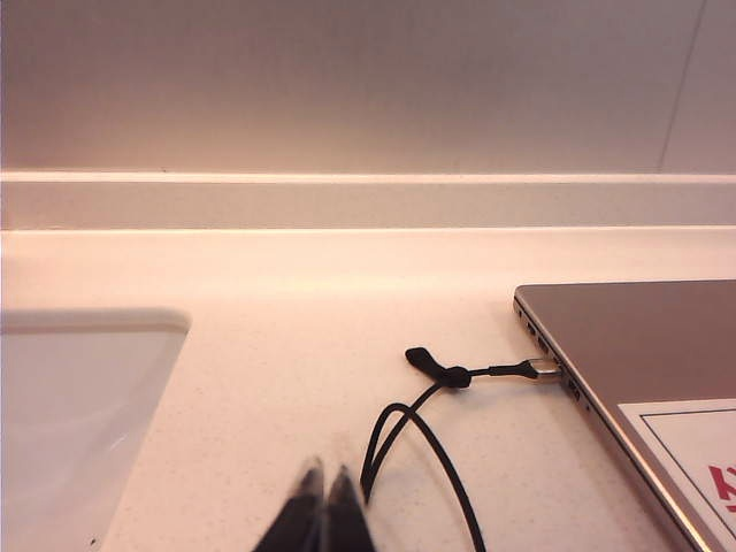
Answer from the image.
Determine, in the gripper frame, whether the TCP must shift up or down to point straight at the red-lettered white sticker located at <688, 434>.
Move the gripper down.

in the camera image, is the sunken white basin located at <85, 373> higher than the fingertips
Yes.

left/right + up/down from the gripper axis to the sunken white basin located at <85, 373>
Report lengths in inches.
Move 6.5 in left and 4.8 in down.

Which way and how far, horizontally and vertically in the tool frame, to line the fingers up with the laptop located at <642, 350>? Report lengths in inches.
Shift 6.4 in right and 4.2 in down.

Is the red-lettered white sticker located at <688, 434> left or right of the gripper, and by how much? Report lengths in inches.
Roughly 6.0 in right.

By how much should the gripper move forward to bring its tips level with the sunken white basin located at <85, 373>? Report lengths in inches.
Approx. 7.1 in.

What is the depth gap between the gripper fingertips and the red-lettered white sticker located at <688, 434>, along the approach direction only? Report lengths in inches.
Looks like 4.5 in.

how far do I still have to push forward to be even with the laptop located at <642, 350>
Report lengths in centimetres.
Something like 18.4 cm.

